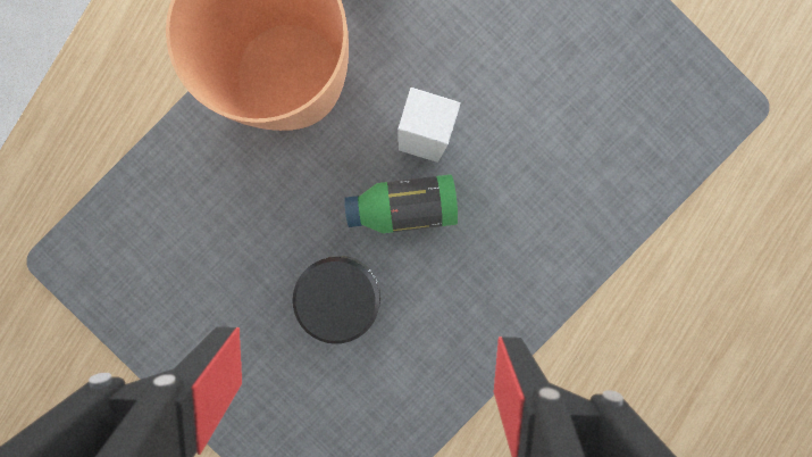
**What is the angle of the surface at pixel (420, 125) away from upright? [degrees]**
90 deg.

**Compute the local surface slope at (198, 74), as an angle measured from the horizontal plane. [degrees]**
84 deg.

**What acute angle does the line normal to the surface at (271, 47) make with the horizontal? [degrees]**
90 deg.

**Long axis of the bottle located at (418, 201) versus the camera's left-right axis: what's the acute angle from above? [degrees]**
7 deg.

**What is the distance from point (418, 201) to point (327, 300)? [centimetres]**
13.0 cm.

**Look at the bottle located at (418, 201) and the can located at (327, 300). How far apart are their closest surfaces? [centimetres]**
3.0 cm.

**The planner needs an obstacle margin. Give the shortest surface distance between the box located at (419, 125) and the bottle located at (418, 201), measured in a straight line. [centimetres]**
1.6 cm.

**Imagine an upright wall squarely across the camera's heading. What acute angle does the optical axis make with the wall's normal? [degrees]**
89 deg.

